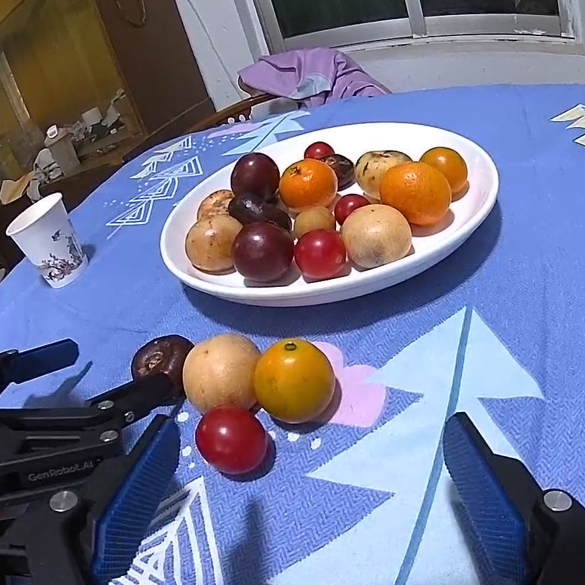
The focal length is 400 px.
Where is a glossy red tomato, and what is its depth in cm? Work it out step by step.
Pixel: (228, 437)
Edges: (205, 413), (258, 466)
Size in the image = √((258 − 205)² + (466 − 413)²) = 75 px
Actual size ≈ 3.2 cm
Depth = focal length × actual size / size in the image = 400 × 3.2 / 75 = 17.1 cm
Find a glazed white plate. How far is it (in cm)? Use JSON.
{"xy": [261, 295], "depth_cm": 20.8}
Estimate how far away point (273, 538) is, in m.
0.15
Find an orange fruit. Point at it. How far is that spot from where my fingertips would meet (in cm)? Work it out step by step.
Where the fingertips would meet: at (316, 424), depth ≈ 12.9 cm
Orange fruit: at (417, 189), depth ≈ 23.6 cm
Forward = object depth − fingertip depth = 23.6 − 12.9 = 10.7 cm
Right of the fingertips ≈ 6.3 cm
Down from the fingertips ≈ -11.3 cm
Straight-line distance = √(forward² + right² + down²) = √(10.7² + 6.3² + (-11.3)²) = 16.8 cm
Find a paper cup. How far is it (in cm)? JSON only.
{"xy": [42, 230], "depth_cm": 32.5}
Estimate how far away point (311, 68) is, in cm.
97.5
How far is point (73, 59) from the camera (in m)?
1.00
